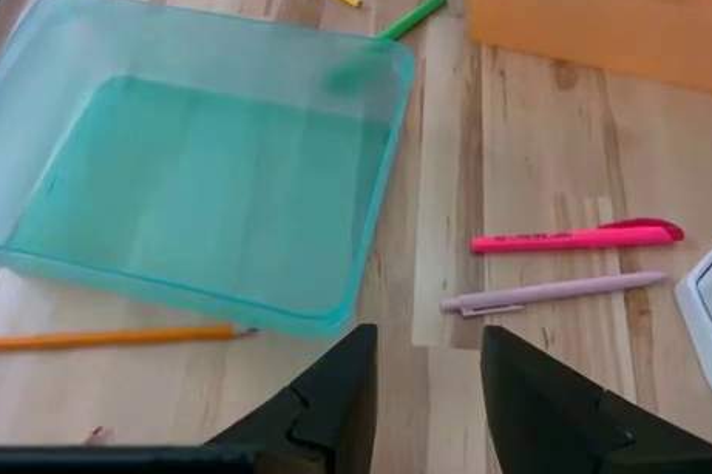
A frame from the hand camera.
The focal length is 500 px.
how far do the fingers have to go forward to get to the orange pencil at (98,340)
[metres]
0.168 m from the fingertips.
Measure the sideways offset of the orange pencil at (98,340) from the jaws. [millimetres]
Estimate: 188 mm left.
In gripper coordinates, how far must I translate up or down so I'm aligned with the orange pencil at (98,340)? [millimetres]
Move 90 mm down.
